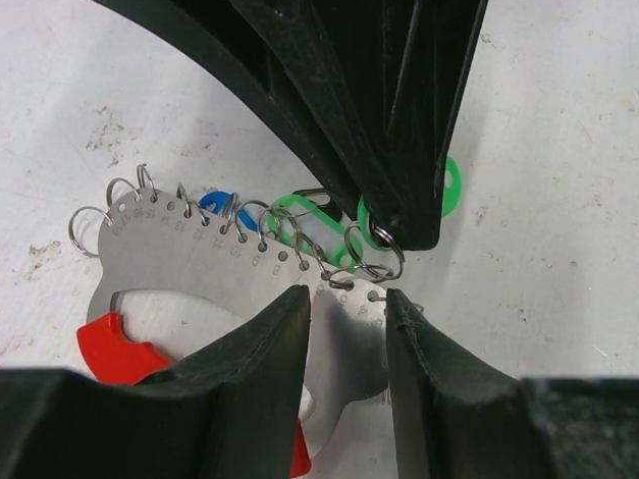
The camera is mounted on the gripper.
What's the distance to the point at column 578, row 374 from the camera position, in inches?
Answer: It's 6.7 in away.
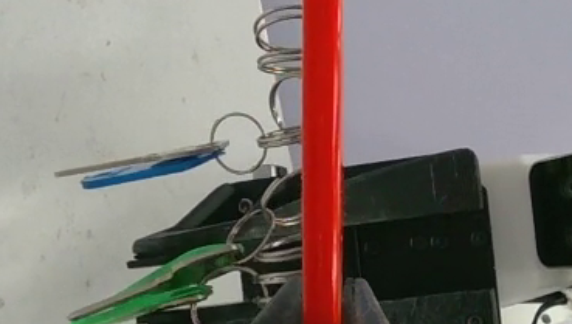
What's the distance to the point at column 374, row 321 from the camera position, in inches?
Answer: It's 4.3 in away.
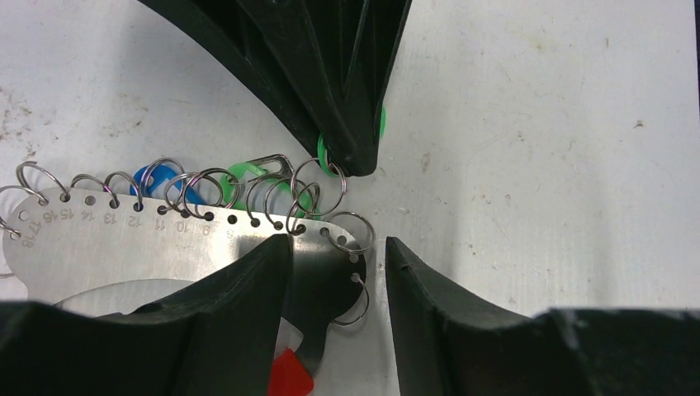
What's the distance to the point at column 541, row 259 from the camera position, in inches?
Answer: It's 7.0 in away.
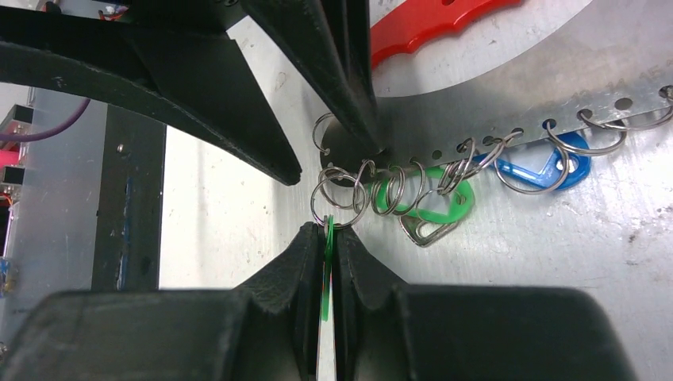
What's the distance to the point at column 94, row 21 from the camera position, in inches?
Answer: It's 4.1 in away.
